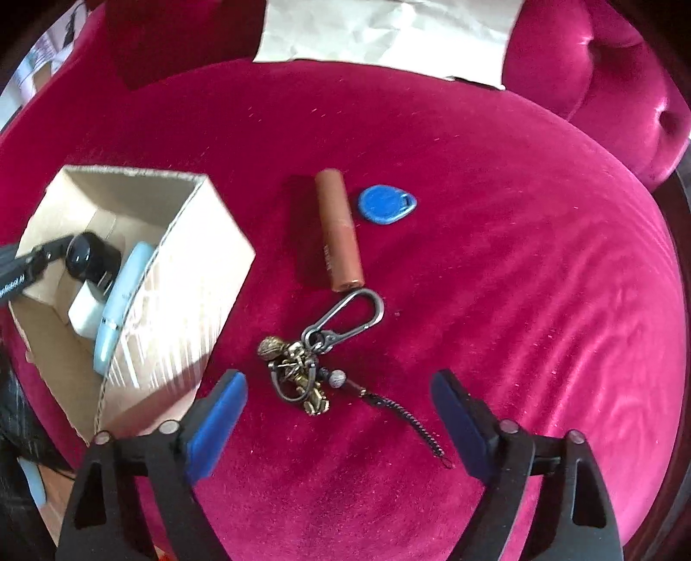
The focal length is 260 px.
Give me the range from the camera to the blue tag near x=382, y=205. (Unit: centimeters) Round it.
15 cm
Distance of the brown tube near x=341, y=252 relative to the keychain near x=293, y=363 in centimeters? Round it.
6 cm
In this picture, how far from the camera is the brown tube near x=341, y=252 in centimeters? Round it.
13 cm
